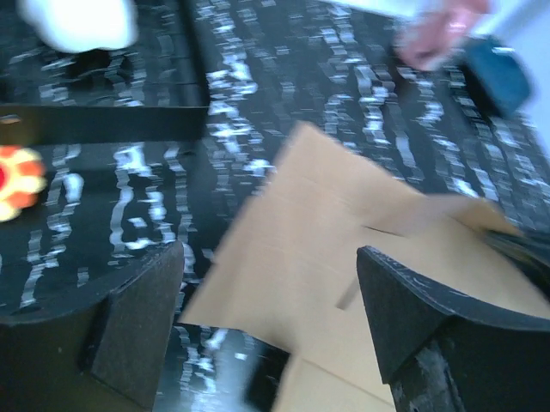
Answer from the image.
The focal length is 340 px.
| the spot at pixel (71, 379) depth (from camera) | 6.6 cm. |
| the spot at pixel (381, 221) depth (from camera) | 27.3 cm. |
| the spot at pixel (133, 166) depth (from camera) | 32.0 cm. |
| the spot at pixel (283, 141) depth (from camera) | 39.9 cm. |
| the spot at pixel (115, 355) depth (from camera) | 8.2 cm. |
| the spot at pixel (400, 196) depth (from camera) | 26.5 cm. |
